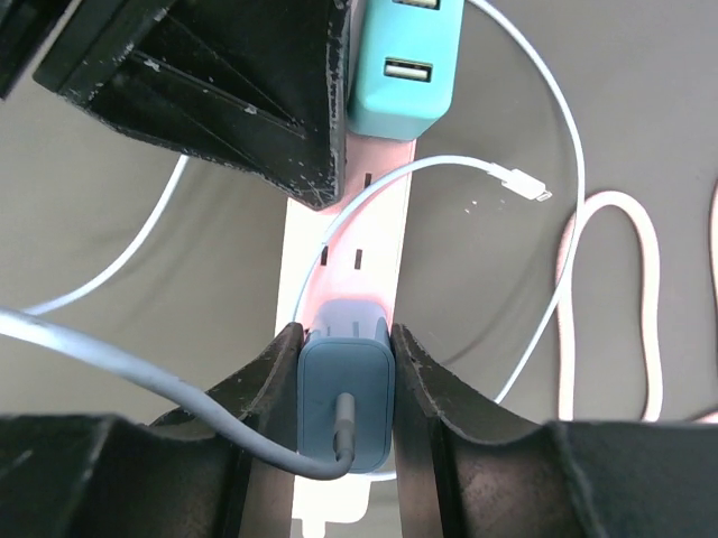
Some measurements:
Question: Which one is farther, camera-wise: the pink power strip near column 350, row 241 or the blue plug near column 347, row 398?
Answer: pink power strip

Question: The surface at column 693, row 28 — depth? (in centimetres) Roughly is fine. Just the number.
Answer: 22

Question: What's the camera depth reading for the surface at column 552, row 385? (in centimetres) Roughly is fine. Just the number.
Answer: 25

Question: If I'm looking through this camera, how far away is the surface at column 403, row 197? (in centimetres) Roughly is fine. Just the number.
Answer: 16

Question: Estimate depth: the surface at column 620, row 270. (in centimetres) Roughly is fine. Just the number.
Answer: 24

